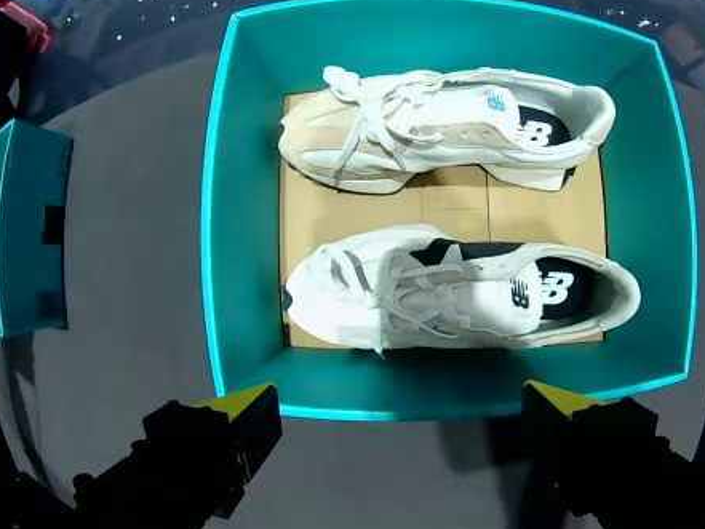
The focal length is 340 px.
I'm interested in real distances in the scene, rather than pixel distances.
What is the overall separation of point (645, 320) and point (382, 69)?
13.75 inches

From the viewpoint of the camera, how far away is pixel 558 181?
11.02 inches

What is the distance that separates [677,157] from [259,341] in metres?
0.388

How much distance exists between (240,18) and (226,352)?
251 mm

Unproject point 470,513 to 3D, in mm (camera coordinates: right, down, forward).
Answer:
(138, 317, 324)

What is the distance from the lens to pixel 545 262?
0.250 metres

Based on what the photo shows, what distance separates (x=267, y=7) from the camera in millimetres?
202

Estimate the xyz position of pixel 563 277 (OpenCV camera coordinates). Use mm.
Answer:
(181, 11, 251)

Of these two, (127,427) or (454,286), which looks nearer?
(454,286)

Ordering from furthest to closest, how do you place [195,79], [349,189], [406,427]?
[195,79] → [406,427] → [349,189]

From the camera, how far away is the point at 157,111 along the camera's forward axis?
1.217ft

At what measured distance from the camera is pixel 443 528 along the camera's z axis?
0.329 meters

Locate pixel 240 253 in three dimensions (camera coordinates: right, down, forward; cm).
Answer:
(-8.7, -0.9, 25.2)

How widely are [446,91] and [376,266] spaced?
145 millimetres

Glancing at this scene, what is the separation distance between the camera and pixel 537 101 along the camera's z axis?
24.8 cm

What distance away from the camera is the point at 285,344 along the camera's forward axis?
1.121ft

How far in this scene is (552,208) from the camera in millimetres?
302

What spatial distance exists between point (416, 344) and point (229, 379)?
14.0 cm

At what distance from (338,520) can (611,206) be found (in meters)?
0.499

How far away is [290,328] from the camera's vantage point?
34.0 cm

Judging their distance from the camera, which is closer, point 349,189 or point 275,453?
point 349,189

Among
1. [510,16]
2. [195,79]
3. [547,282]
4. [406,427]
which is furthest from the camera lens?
[195,79]

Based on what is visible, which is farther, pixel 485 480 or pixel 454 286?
pixel 485 480
